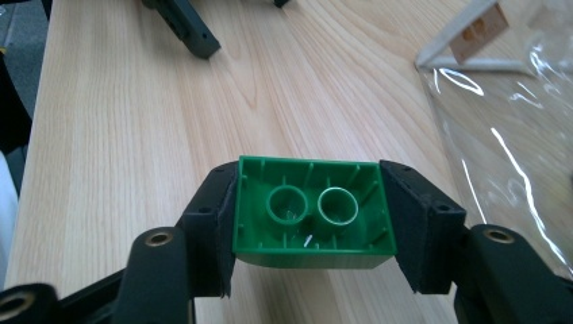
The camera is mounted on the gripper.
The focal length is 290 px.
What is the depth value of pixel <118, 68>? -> 194 millimeters
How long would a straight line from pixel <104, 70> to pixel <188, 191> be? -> 112 millimeters
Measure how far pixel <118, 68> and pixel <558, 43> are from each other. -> 329 millimeters
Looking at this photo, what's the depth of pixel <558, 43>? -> 230 millimeters
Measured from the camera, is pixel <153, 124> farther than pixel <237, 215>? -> yes
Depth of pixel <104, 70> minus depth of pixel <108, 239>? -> 60 millimeters
